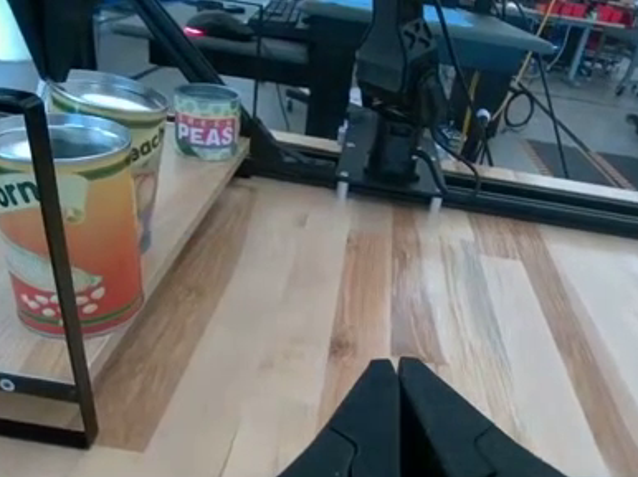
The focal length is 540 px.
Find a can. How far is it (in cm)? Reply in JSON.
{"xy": [205, 101], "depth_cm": 48.9}
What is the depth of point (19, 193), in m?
0.236
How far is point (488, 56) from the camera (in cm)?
113.2
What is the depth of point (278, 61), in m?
0.942
